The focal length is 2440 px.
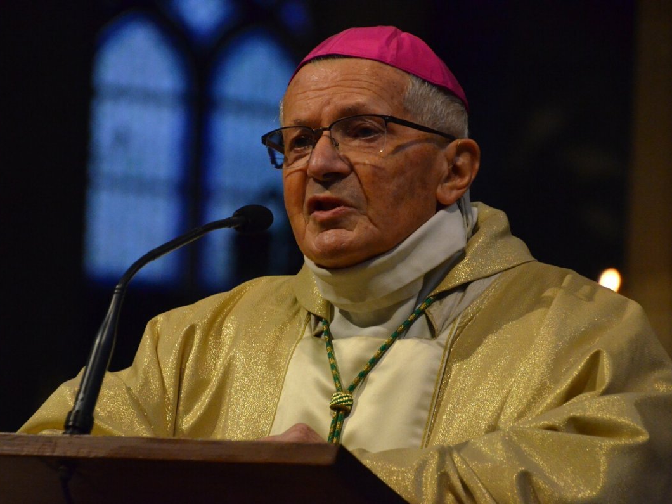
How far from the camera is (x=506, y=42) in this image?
2018 cm

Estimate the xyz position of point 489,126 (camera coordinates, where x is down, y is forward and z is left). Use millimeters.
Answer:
(-1025, 19914, -1255)

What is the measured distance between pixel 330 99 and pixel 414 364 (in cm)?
81

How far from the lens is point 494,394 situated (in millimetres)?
6017

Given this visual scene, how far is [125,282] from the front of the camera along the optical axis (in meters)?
5.05

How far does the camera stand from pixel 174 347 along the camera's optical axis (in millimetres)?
6944

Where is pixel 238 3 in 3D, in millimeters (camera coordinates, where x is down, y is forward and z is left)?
(-2261, 22209, 891)

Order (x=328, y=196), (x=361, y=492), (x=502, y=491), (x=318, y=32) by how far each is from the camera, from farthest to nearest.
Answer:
(x=318, y=32), (x=328, y=196), (x=502, y=491), (x=361, y=492)

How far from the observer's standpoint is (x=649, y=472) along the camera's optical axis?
5.27 metres

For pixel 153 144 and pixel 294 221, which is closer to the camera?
pixel 294 221

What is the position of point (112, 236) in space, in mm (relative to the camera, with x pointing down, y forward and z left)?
(-130, 20012, 1831)

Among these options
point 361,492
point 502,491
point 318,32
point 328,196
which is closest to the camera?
point 361,492

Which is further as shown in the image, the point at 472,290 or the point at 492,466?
the point at 472,290

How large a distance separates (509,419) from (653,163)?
826 cm

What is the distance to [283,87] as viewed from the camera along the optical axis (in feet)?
72.0

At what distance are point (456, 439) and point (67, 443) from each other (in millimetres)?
2046

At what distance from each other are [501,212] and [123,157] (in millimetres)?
13744

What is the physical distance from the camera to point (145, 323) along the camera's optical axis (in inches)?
776

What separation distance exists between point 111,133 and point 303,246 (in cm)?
1426

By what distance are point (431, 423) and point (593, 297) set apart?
57 cm

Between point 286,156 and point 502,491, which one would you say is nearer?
point 502,491

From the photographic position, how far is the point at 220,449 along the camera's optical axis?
3904 millimetres

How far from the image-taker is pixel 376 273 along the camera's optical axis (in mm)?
6519
